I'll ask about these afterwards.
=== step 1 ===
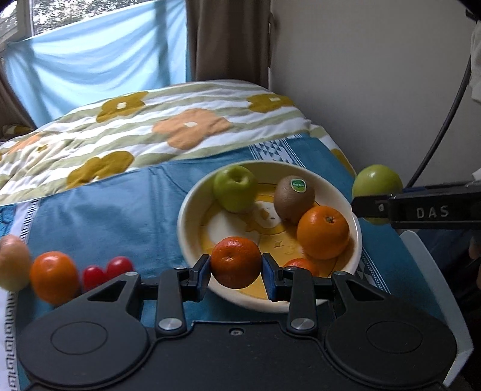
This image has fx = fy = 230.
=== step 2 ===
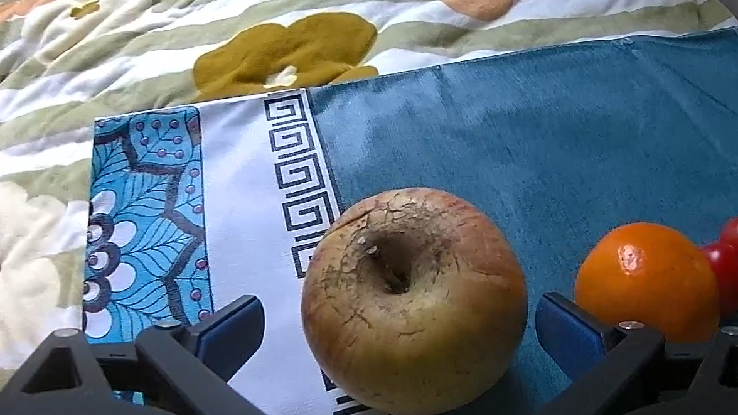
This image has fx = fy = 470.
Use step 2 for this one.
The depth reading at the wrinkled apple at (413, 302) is 5.0 in.
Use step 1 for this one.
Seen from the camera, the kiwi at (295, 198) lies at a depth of 9.9 in.
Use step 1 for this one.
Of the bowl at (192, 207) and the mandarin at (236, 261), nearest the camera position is the mandarin.
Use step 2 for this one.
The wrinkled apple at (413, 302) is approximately 2.7 in in width.
